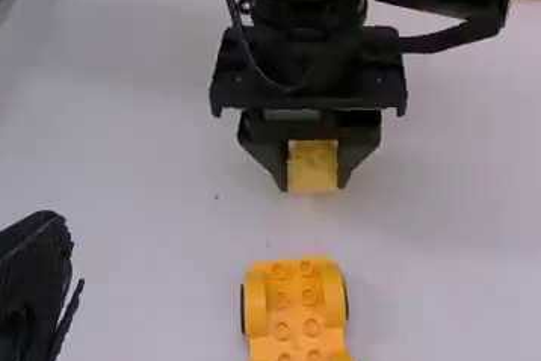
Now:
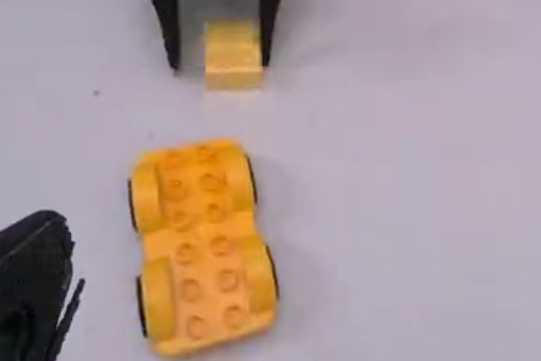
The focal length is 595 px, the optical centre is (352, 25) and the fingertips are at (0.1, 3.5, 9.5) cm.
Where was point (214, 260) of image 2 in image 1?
out of view
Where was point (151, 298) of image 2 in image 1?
out of view
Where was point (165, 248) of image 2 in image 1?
[267, 354]
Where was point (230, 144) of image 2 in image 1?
[329, 262]
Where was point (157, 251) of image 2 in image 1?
[261, 356]
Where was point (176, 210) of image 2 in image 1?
[278, 320]
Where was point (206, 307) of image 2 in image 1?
out of view
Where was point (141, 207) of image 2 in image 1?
[250, 313]
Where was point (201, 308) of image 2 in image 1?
out of view
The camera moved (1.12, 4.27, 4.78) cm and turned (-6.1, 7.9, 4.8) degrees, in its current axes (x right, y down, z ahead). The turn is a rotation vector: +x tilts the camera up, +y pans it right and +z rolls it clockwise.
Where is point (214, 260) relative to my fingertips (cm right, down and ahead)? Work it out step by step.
Match in image 1: out of view, so can't triangulate
Estimated depth ≈ 27.0 cm
Right of the camera = (x - centre x) · depth / focal length = (214 - 352) · 27.0 / 595 = -6.3 cm
Down from the camera = (y - centre y) · depth / focal length = (260 - 25) · 27.0 / 595 = 10.7 cm
From the fingertips = (right, down, depth) - fingertips = (-6.3, 10.7, 27.0) - (0.1, 3.5, 9.5) = (-6.4, 7.2, 17.5) cm
Between the fingers? no
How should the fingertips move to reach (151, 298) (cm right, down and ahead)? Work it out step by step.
Match in image 1: out of view, so can't triangulate
Estimated depth ≈ 25.0 cm
Right of the camera = (x - centre x) · depth / focal length = (151 - 352) · 25.0 / 595 = -8.4 cm
Down from the camera = (y - centre y) · depth / focal length = (298 - 25) · 25.0 / 595 = 11.5 cm
From the fingertips = (right, down, depth) - fingertips = (-8.4, 11.5, 25.0) - (0.1, 3.5, 9.5) = (-8.5, 8.0, 15.5) cm
Between the fingers? no
